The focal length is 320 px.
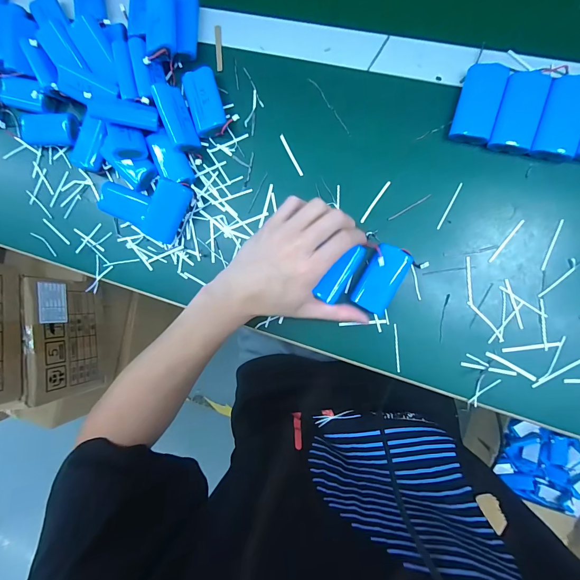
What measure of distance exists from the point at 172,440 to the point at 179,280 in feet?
3.16

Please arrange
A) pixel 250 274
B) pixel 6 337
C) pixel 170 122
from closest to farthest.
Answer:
pixel 250 274
pixel 170 122
pixel 6 337

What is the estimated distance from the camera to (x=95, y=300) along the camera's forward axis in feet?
2.12

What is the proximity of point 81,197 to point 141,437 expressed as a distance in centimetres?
29.6

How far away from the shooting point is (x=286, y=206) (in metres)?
0.32

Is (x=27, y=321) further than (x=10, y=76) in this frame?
Yes

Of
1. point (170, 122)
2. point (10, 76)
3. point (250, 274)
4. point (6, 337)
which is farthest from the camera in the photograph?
point (6, 337)

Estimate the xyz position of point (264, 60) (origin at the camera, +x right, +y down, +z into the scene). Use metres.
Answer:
(-0.028, -0.255, 0.359)

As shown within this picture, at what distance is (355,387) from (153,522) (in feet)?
1.04

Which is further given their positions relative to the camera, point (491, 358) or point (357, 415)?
point (357, 415)

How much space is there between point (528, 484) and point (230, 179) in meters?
1.00

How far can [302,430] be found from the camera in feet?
1.33

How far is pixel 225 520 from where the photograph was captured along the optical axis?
0.931ft

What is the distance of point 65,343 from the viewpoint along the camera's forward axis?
22.60 inches

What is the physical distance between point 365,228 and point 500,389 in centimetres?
20.9

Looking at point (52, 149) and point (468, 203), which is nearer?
point (468, 203)

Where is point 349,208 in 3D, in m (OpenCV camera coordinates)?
(0.064, -0.087, 0.346)

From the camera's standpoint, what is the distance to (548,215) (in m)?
0.31

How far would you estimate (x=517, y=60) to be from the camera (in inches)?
12.28

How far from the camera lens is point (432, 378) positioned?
33.2 cm

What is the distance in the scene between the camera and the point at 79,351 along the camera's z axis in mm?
601

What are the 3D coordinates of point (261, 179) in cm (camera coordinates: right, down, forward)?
(-3.2, -12.4, 36.3)

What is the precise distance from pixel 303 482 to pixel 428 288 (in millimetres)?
236
